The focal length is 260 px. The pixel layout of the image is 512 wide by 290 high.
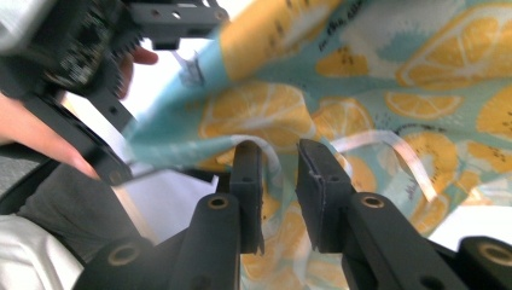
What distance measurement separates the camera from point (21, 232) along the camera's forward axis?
39.1 cm

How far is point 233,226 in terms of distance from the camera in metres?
0.062

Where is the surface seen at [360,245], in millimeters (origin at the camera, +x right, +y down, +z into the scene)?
(25, 24, 63)

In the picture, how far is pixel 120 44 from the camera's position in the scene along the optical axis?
144 millimetres

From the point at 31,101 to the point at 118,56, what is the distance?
4.7cm

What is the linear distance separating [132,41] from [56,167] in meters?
0.483

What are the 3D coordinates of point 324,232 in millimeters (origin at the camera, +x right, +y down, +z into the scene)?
(21, 26, 78)

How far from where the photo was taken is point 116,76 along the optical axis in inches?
5.60

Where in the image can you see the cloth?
(423, 59)

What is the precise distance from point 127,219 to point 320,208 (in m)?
0.477

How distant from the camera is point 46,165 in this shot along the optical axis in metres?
0.522

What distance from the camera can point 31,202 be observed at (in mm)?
448

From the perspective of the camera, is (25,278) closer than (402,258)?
No

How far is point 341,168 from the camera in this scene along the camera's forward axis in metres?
0.083

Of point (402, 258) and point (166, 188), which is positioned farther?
point (166, 188)

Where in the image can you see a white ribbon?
(391,141)

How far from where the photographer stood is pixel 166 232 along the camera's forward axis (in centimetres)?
31.4

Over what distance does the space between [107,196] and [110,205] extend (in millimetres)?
18

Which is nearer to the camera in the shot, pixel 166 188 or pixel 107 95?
pixel 107 95
